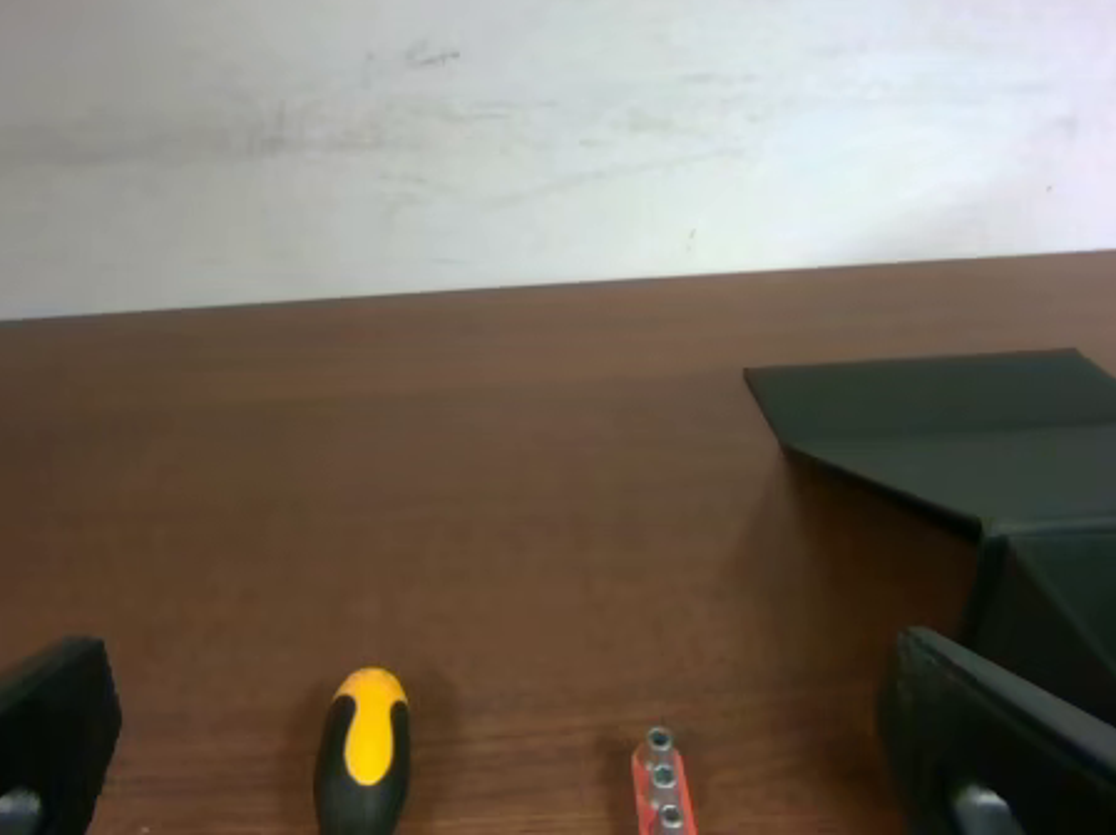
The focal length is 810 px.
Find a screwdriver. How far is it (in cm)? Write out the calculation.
Location: (364, 756)
Opposite edges: (319, 751), (408, 751)
Apparent size = 408 - 319 = 89 px
Real size ~ 2.7 cm
Distance from the camera = focal length * real size / apparent size = 810 * 2.7 / 89 = 24.6 cm
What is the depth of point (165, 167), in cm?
56.5
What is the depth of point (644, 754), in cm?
25.3
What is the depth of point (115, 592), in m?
0.354
